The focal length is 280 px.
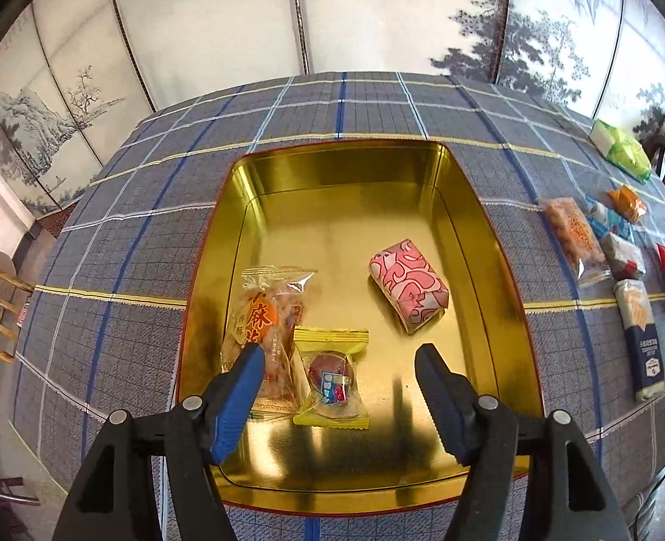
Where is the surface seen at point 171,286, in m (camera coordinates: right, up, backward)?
(-0.136, -0.013, -0.204)

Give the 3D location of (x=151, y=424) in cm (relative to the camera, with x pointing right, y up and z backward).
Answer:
(-5.9, -4.9, -6.4)

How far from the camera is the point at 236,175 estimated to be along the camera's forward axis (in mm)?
204

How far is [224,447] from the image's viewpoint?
6.4cm

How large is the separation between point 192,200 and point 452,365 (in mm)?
284

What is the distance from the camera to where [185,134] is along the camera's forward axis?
1.187 ft

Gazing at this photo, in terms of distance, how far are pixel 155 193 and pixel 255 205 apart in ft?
0.532

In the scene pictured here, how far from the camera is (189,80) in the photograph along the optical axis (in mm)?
564

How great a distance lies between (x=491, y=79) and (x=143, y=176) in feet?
2.632

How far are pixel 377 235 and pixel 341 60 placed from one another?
1.989 ft

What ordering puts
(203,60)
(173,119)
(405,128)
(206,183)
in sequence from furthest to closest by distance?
(203,60) → (173,119) → (405,128) → (206,183)

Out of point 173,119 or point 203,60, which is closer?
point 173,119

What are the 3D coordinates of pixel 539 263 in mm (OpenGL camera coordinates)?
(175, 7, -186)

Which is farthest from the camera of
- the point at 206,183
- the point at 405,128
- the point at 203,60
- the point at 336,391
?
the point at 203,60

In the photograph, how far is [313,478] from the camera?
124 mm

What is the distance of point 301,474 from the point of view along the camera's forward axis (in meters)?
0.126

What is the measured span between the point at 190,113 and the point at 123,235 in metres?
0.317

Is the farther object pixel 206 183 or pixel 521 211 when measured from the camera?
pixel 206 183

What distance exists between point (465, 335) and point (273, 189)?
0.647 feet

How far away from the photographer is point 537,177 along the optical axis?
0.802 feet

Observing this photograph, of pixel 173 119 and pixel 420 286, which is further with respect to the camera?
pixel 173 119

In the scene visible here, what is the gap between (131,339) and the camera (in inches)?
7.07

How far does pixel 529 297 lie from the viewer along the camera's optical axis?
17.1 cm
